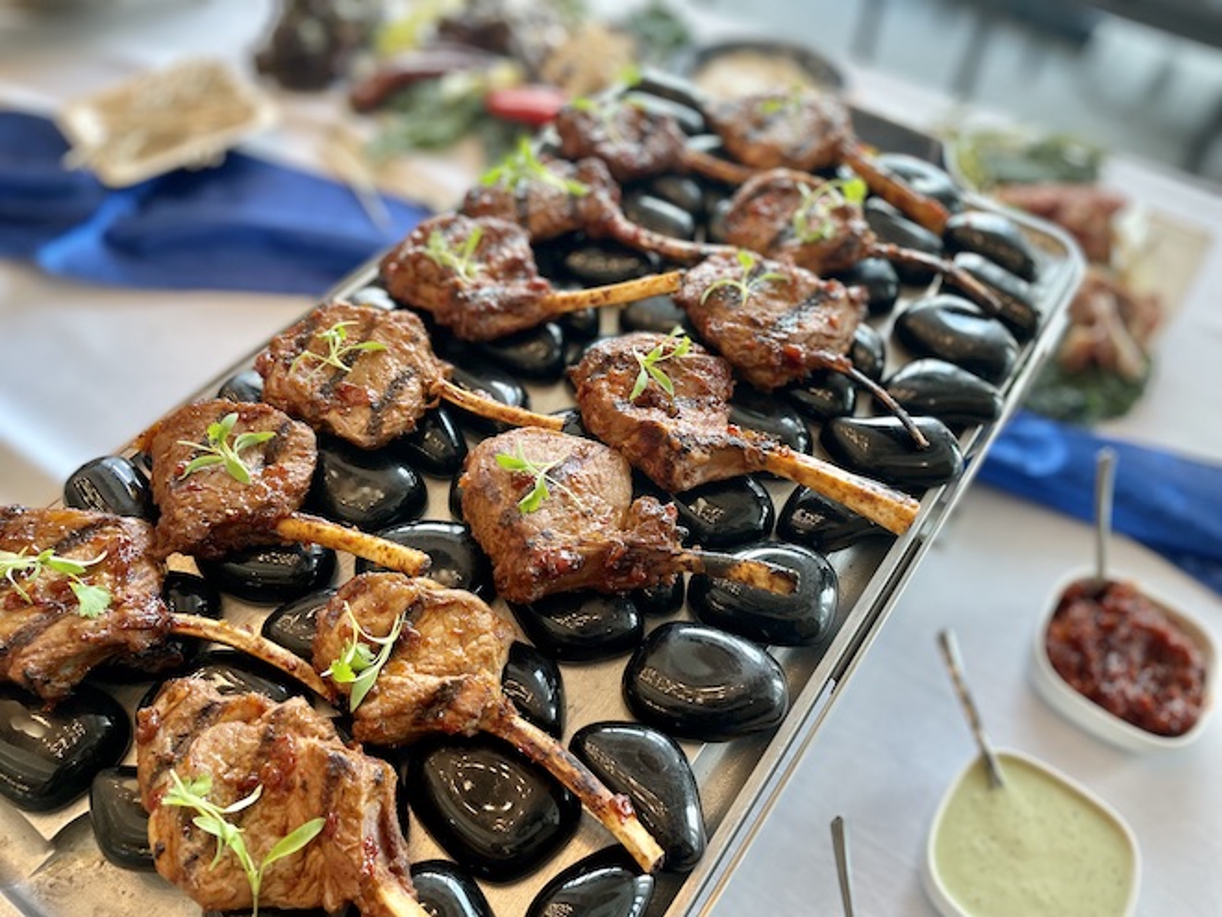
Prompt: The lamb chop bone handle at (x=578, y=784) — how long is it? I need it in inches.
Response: 2.6 inches

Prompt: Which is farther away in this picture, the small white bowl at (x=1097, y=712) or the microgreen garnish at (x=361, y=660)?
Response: The small white bowl

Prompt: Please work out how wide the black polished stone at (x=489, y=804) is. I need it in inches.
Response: 1.4 inches

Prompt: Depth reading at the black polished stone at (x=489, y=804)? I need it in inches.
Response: 16.6 inches

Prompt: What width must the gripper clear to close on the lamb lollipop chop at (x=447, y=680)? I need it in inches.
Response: 2.0 inches

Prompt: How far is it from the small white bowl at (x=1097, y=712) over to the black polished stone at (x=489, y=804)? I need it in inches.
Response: 11.2 inches

